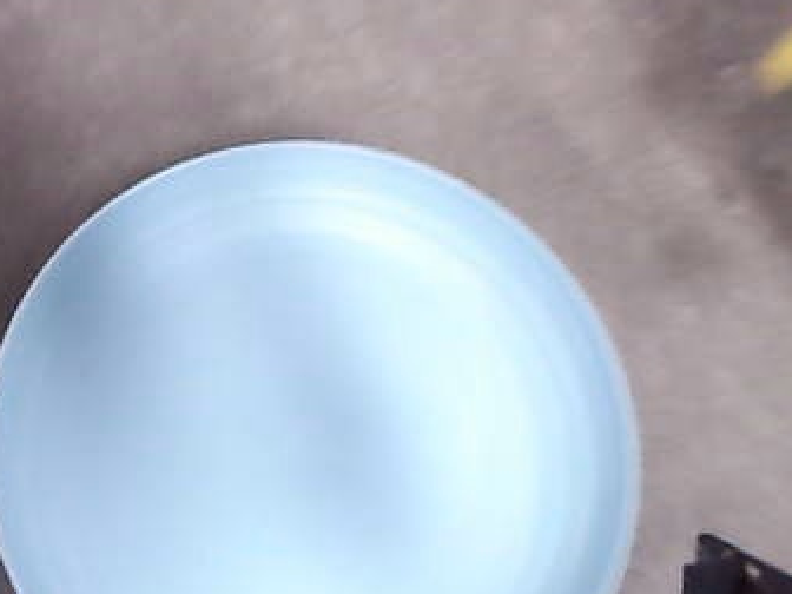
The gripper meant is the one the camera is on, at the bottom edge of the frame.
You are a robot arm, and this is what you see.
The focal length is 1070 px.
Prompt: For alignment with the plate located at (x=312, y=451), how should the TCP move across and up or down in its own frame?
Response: left 1.0 centimeters; down 7.8 centimeters

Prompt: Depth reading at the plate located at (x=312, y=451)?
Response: approximately 34.8 centimeters

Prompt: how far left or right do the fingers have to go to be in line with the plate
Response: left 1.0 centimeters

